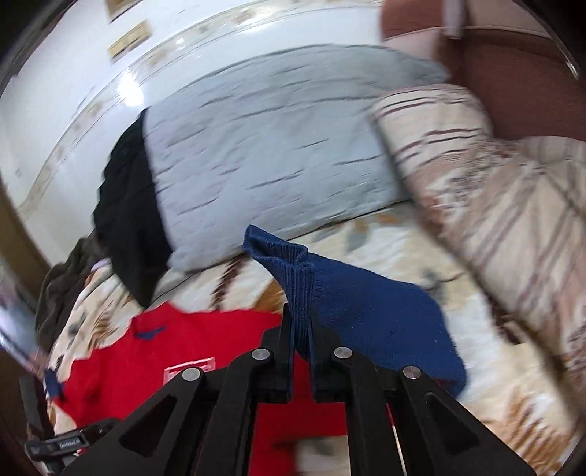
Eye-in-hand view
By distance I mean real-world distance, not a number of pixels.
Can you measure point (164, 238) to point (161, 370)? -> About 0.260 m.
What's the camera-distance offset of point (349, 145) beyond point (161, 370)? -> About 0.080 m.
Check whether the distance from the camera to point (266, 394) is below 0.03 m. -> No.
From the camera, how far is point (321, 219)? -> About 0.352 m.
